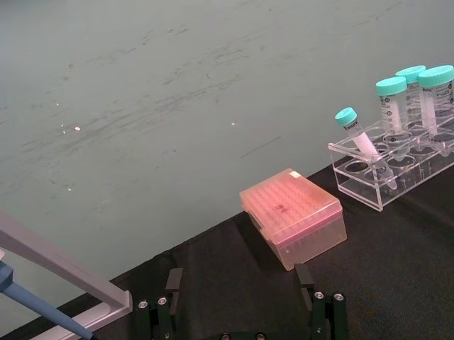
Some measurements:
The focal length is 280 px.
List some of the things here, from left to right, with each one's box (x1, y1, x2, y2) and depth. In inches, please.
pipette stand: [0, 211, 133, 340]; 13.0 in
pink pipette tip box: [240, 169, 347, 270]; 11.8 in

